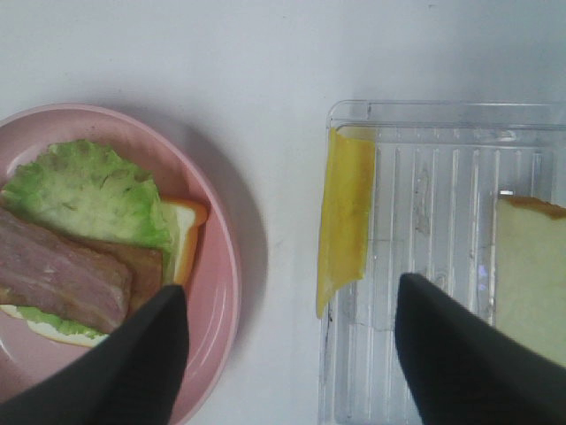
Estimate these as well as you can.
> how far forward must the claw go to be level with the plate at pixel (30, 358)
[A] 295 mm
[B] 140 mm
[B]
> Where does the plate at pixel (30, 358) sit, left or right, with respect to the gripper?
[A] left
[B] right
[A]
